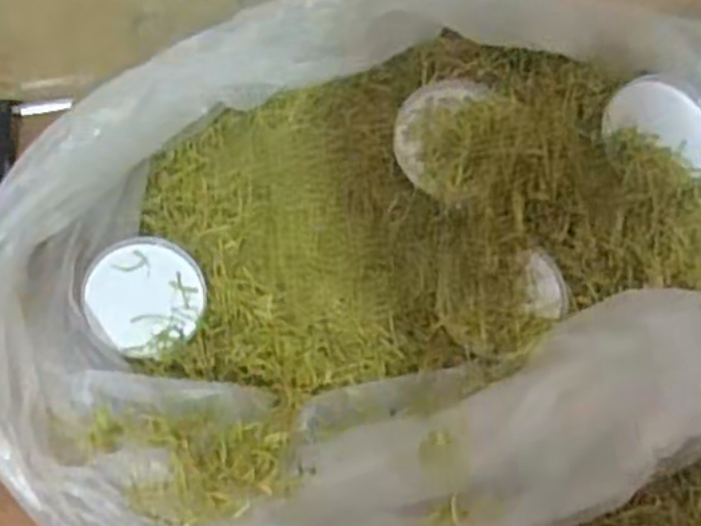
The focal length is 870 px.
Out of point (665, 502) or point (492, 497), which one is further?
point (665, 502)

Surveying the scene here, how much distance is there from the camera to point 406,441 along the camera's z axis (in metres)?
0.55

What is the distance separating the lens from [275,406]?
1.845 feet

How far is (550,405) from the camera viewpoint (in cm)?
53.0

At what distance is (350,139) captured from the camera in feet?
2.03

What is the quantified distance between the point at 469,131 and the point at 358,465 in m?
0.23

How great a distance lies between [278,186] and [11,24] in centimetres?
28.4

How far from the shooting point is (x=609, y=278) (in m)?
0.61

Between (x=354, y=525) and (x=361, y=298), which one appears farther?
(x=361, y=298)

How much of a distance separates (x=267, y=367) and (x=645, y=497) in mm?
262

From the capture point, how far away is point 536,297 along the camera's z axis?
60.9cm

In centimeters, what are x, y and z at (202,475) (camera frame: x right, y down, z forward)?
(-9.1, 13.1, 52.7)

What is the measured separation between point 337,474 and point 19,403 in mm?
207

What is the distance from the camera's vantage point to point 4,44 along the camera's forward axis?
0.72 metres

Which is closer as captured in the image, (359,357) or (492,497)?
(492,497)

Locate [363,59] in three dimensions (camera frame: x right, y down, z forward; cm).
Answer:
(0.8, -13.4, 58.1)

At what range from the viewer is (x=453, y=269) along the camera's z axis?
605 millimetres

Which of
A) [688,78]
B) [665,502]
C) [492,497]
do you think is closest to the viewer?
[492,497]

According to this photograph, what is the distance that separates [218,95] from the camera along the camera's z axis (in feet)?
1.88

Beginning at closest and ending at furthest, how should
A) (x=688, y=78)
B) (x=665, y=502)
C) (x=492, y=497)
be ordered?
1. (x=492, y=497)
2. (x=665, y=502)
3. (x=688, y=78)

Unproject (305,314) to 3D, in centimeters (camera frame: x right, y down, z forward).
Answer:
(-3.2, 3.6, 61.0)

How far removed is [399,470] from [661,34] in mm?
383

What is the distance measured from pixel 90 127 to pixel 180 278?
0.434 feet
